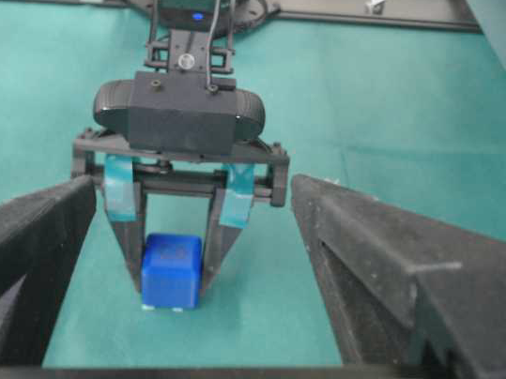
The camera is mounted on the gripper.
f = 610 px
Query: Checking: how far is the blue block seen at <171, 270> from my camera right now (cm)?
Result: 39.4 centimeters
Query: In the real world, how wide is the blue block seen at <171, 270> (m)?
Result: 0.038 meters
